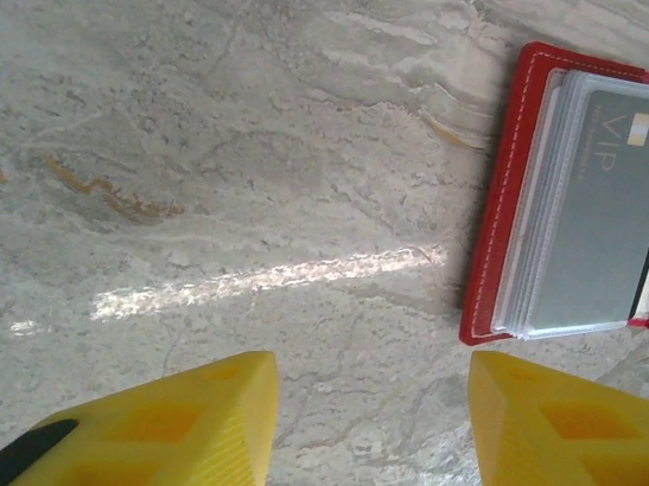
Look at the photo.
### How far are the fingers' ends from the credit cards at pixel (610,202)? In millimetres, please. Digits only.
121

